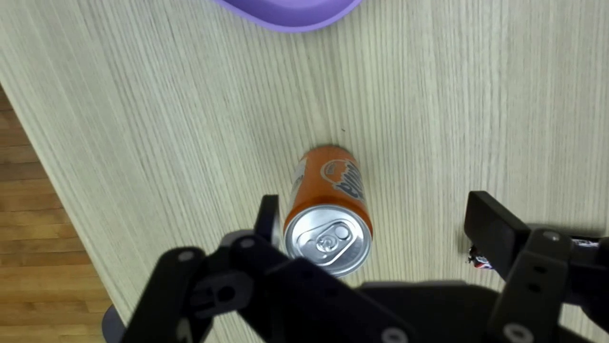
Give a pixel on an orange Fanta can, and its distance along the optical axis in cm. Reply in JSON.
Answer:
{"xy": [332, 186], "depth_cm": 22.5}

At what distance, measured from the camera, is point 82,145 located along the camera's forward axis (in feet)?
1.019

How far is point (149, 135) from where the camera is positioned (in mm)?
304

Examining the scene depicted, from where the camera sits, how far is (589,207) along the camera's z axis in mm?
304

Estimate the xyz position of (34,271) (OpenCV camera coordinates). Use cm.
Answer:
(-104.1, 37.8, 133.2)

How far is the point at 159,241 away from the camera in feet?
1.139

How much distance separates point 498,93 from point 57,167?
38.6cm

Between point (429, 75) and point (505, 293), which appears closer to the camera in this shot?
point (505, 293)

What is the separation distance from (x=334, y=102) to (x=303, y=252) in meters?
0.129

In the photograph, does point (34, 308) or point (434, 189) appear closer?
point (434, 189)

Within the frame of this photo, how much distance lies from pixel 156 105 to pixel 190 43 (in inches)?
2.38

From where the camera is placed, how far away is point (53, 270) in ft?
4.339

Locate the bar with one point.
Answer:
(481, 261)

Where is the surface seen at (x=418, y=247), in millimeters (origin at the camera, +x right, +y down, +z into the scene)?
(106, 71, 332)

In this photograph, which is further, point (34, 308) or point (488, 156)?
point (34, 308)

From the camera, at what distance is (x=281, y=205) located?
32.3 cm

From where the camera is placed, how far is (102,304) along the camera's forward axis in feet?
4.497

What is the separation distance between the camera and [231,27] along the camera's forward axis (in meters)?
0.266

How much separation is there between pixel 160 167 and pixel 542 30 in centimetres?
32.5
